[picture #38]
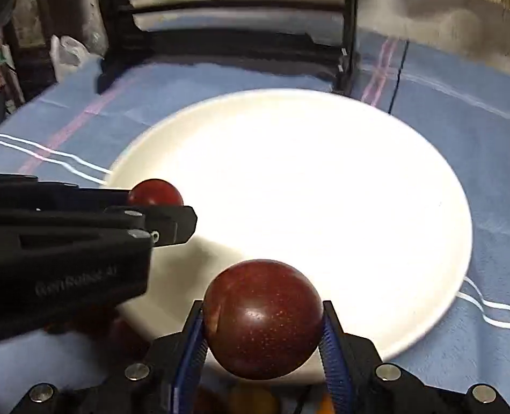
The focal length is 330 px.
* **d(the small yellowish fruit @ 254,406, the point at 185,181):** 181 mm
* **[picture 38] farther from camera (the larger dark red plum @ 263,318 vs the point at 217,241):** the point at 217,241
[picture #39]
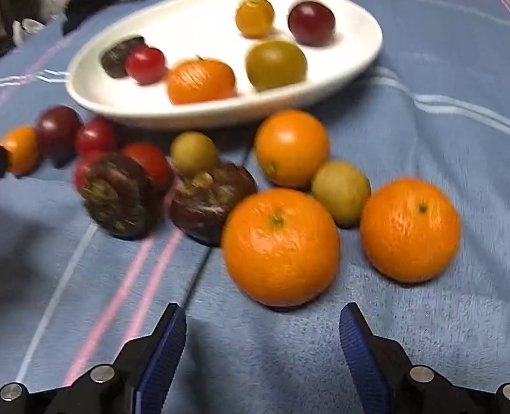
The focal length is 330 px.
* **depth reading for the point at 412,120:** 187 mm
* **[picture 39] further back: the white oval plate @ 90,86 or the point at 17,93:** the point at 17,93
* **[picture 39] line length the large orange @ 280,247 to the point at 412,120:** 136 mm
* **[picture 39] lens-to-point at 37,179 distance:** 204 mm
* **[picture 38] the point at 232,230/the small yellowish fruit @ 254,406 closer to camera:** the small yellowish fruit @ 254,406
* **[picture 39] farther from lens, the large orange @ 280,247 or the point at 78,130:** the point at 78,130
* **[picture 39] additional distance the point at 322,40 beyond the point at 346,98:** 38 mm
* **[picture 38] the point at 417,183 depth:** 234 mm
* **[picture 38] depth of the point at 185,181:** 264 mm
